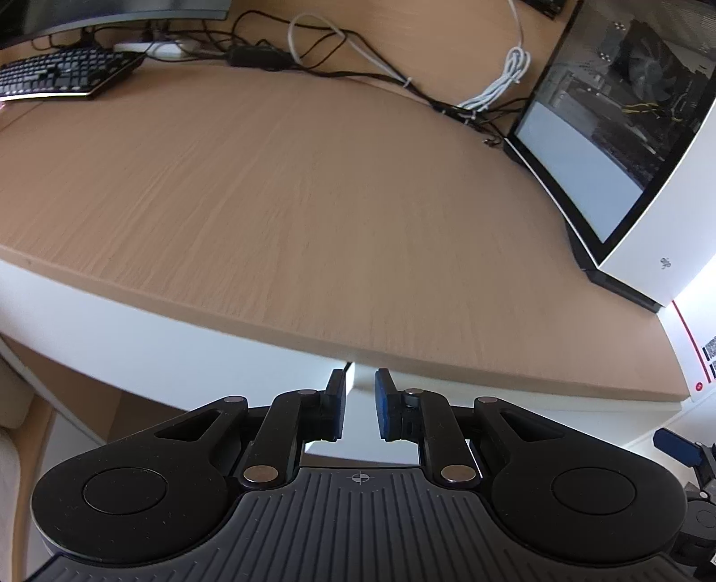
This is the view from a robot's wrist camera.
1. Find the depth of pixel (121, 317).
[A] 0.207 m
[B] 0.143 m
[B] 0.143 m
2. Tell me which of pixel (299, 273) and pixel (643, 276) is more distant from the lens.
[A] pixel (643, 276)
[B] pixel (299, 273)
[A] pixel (643, 276)
3. In this photo, does pixel (301, 50) lie less than 0.7 m from the point the shot was taken from?
[A] Yes
[B] No
[A] Yes
4. Looking at this photo, what's the depth of pixel (266, 40)?
[A] 0.272 m
[B] 0.162 m
[C] 0.458 m
[C] 0.458 m
5. Of pixel (354, 485) and pixel (304, 178), which has the smaller depth?
[A] pixel (354, 485)
[B] pixel (304, 178)
[A] pixel (354, 485)
6. Distance, pixel (354, 485) to pixel (301, 50)?
[A] 0.670 m
[B] 1.075 m
[A] 0.670 m
